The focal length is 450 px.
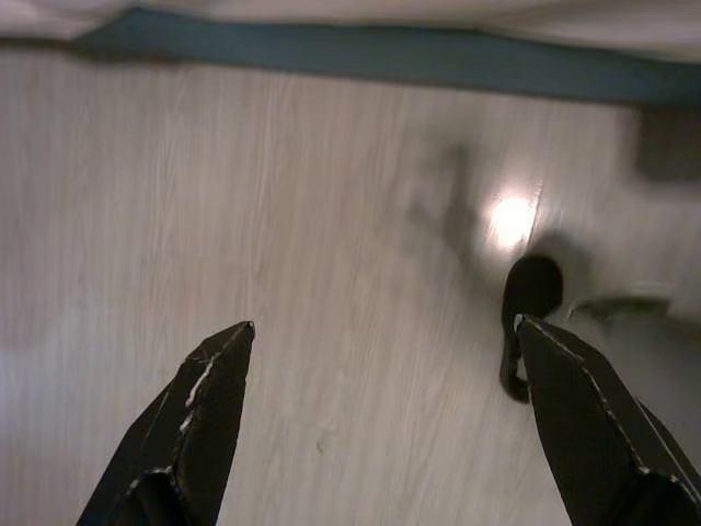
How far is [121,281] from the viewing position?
2.508 feet

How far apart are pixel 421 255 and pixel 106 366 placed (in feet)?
1.93

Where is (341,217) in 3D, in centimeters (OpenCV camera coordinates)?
(-1.3, -6.2, 63.1)

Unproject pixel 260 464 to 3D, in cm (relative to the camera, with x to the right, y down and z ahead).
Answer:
(-14.2, 31.9, 69.9)

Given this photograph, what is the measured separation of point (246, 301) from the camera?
68.5 centimetres

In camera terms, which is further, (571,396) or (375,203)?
(375,203)

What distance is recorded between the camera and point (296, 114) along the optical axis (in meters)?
0.63

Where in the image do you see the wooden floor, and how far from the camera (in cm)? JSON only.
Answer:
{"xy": [274, 219], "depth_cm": 65.9}

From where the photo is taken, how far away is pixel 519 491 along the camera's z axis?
0.60m

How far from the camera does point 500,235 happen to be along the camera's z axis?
0.58m

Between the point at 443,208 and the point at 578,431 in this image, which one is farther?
the point at 443,208

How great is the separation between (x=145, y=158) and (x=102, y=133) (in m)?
0.11

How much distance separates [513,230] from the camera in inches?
22.64

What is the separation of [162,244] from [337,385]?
1.209ft

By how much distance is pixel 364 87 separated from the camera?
606mm

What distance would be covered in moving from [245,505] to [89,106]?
0.72 metres

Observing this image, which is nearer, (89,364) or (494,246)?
(494,246)

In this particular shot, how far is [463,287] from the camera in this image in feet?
1.96
